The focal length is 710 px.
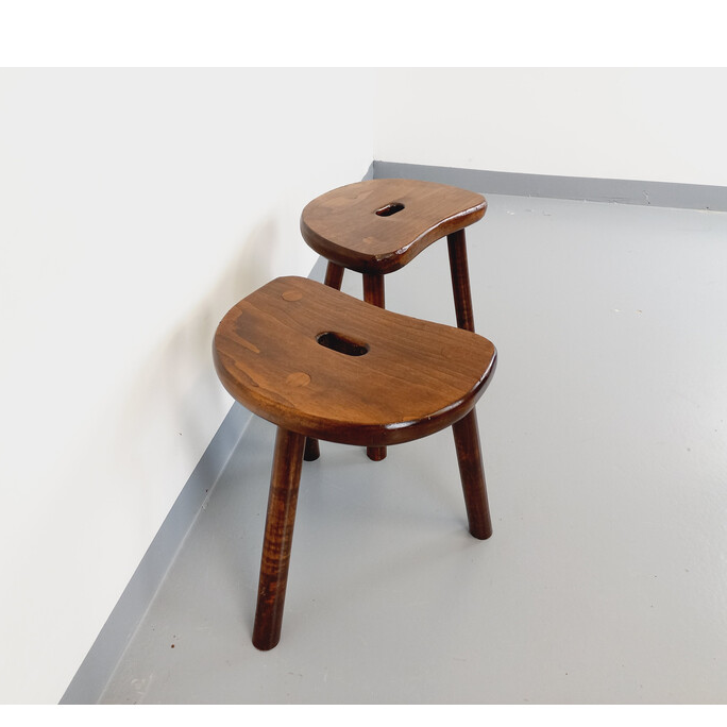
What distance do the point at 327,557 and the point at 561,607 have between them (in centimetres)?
44

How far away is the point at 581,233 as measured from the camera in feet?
8.84

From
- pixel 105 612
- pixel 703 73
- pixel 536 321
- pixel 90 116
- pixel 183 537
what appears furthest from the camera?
pixel 703 73

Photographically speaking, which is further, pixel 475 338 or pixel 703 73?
pixel 703 73

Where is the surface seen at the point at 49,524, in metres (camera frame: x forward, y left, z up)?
(0.92, 0.41, -0.21)

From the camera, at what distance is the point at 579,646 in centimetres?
118

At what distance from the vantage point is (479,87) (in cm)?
293

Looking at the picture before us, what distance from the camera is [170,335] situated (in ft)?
4.01

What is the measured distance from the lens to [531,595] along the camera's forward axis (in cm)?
127

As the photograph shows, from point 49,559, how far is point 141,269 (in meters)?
0.44

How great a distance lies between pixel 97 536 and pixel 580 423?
1131 millimetres

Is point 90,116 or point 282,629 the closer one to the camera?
point 90,116

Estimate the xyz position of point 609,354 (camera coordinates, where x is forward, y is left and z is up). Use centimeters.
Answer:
(196, -69, 2)

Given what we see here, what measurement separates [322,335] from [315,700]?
1.90ft

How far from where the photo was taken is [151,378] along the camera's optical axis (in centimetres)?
117

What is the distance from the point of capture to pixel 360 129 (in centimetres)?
277

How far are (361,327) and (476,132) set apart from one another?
209 centimetres

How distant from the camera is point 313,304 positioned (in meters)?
1.25

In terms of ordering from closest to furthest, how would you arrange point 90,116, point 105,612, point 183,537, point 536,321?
point 90,116 < point 105,612 < point 183,537 < point 536,321

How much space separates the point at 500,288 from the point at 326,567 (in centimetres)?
125

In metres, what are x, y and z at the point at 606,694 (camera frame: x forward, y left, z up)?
(1.11, -0.39, -0.53)

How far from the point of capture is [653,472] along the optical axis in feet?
5.11

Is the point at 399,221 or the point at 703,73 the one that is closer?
the point at 399,221
